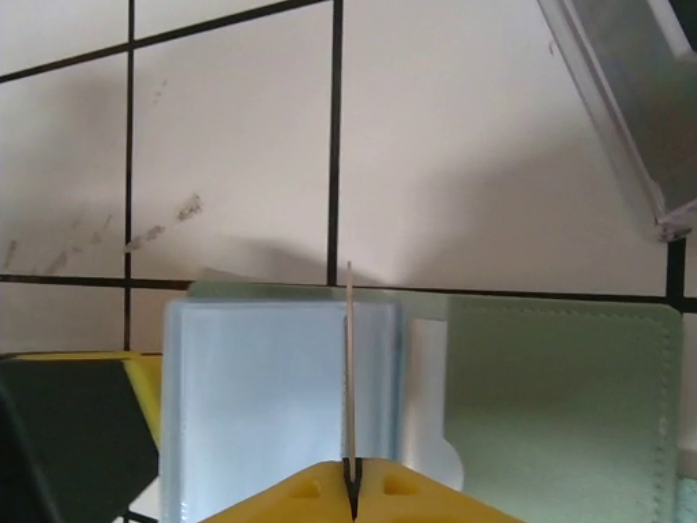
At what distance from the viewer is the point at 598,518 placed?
13.9 cm

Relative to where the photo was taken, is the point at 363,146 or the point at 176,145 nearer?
the point at 363,146

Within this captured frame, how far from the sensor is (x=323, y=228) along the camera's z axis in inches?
7.27

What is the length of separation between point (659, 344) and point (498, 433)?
0.048m

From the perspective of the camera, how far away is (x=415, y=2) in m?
0.172

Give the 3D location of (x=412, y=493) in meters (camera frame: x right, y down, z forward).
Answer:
(0.009, 0.033, 0.075)

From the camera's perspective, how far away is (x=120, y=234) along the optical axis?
231 mm

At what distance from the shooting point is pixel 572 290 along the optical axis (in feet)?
0.484

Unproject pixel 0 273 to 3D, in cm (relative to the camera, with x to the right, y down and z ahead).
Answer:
(-17.8, 0.6, 27.2)

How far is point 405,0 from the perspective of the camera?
174 millimetres

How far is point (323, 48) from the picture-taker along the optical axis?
0.187 m

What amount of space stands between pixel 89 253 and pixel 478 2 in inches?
7.36

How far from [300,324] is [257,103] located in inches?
3.59

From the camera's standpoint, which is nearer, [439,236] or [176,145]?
[439,236]

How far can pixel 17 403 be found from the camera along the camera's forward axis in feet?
0.445

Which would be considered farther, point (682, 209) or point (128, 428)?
point (128, 428)

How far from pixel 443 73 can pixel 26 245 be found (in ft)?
0.706

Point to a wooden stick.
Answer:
(349,357)
